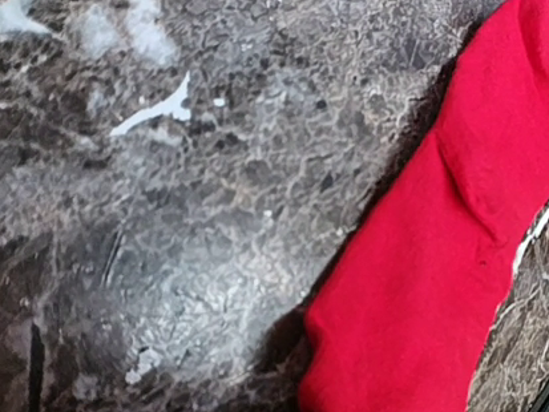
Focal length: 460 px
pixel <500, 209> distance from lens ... 5.4 inches
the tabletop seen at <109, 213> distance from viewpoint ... 2.9 inches
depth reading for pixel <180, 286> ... 3.2 inches
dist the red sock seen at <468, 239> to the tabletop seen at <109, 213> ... 4.1 inches
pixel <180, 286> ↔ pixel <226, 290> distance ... 0.4 inches
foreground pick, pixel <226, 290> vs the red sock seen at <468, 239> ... pixel <226, 290>
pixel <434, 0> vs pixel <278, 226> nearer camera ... pixel <278, 226>
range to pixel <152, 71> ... 3.0 inches
